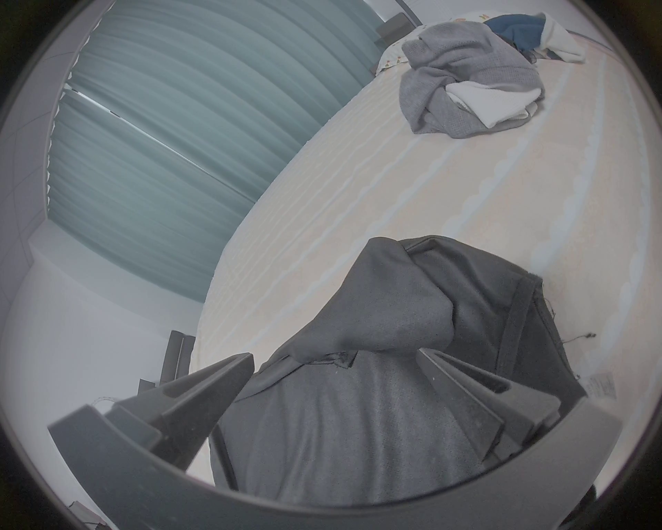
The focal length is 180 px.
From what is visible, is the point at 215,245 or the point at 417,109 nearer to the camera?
the point at 417,109

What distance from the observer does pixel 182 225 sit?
1334mm

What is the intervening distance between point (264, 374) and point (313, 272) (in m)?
0.163

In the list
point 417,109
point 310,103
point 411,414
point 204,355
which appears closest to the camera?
point 411,414

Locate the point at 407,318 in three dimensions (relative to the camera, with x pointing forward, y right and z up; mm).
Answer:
(118, 54, -38)

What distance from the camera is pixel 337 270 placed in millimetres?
229

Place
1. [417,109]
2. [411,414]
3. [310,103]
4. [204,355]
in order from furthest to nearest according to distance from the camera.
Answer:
[310,103], [204,355], [417,109], [411,414]

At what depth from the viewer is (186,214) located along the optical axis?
4.186 feet

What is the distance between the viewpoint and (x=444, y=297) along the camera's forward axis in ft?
0.360

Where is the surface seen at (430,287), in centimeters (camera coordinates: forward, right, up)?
(11.9, 7.2, -1.6)

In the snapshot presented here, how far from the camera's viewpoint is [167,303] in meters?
1.676

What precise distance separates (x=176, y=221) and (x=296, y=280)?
5.694 ft

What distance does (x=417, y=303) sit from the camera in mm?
119

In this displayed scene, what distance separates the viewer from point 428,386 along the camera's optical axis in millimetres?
98

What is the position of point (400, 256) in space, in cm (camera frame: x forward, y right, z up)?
(14.7, 6.0, 0.7)

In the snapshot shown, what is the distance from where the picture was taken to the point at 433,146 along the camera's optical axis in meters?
0.200

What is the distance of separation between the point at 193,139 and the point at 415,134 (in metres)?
1.479

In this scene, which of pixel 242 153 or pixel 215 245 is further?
pixel 215 245

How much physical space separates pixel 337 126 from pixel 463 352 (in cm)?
78.6

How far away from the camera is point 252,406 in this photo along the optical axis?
21.4 centimetres

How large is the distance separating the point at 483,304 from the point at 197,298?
2.701 meters

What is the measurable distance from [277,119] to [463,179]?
1.351 m
